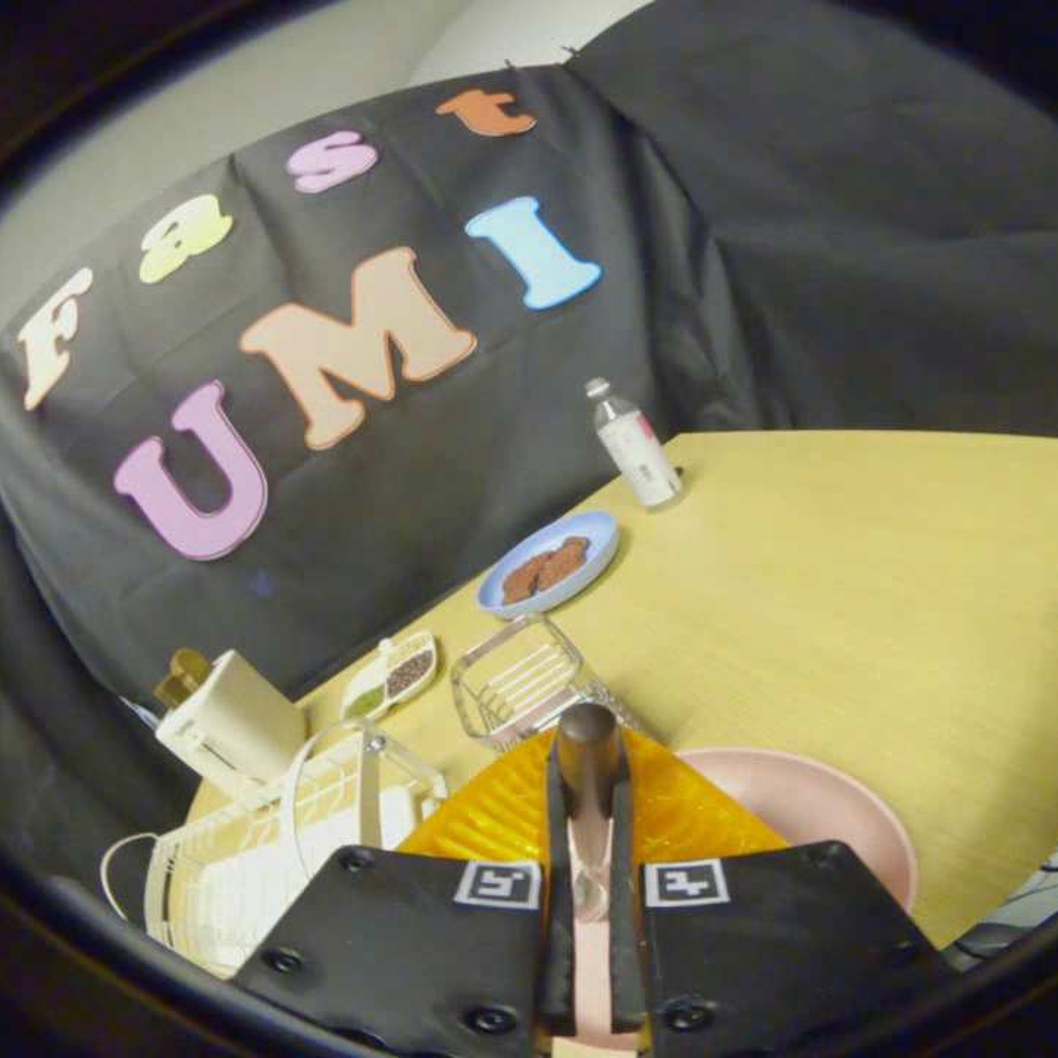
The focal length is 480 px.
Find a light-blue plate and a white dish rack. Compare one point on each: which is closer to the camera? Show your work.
Light-blue plate: pixel (589, 523), depth ≈ 66.9 cm
White dish rack: pixel (315, 810), depth ≈ 33.6 cm
Comparison: 33.6 < 66.9
Closer: white dish rack
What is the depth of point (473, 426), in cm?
85.3
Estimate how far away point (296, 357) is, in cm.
68.5
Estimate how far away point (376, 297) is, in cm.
71.2
